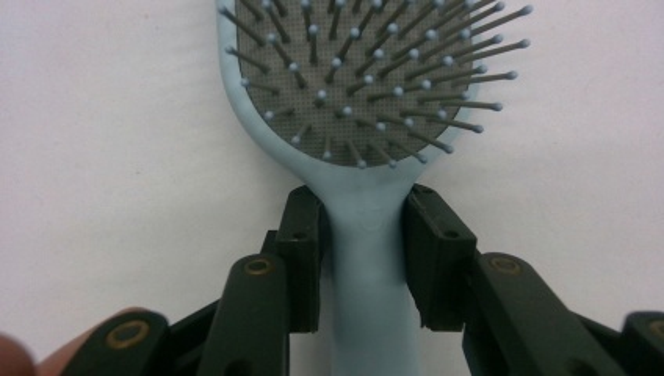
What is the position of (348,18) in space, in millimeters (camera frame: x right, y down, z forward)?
(4, -39, 77)

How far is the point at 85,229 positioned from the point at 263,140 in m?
0.073

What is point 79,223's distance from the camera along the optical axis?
0.109m

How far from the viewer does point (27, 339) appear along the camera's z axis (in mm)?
110

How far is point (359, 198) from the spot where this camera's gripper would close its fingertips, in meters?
0.028

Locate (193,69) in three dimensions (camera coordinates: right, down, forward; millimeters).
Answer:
(-43, -37, 107)

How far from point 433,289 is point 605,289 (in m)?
0.077

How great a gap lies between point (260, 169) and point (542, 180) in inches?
3.54

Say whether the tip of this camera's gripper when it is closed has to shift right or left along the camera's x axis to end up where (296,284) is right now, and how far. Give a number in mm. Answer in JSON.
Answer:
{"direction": "left", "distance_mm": 18}

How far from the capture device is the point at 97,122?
0.108m

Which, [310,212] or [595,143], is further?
[595,143]

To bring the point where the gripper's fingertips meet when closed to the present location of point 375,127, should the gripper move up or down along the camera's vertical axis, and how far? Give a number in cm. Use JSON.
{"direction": "up", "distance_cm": 2.1}

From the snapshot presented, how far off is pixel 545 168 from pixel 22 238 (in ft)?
0.559

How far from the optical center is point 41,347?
4.36 inches

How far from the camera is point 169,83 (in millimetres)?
107

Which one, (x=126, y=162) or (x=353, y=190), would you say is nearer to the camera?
(x=353, y=190)

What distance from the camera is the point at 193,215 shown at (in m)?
0.108

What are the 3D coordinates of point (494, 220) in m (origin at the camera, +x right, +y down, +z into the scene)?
(0.052, 0.010, 0.108)

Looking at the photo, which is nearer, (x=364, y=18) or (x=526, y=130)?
(x=364, y=18)

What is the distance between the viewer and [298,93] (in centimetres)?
7.9

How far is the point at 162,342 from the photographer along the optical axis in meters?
0.053

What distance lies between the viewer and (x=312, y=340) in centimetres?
10.2

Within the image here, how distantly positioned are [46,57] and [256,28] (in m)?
0.081

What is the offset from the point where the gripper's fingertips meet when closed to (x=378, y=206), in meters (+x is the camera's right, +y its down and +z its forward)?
(0.001, -0.002, -0.027)
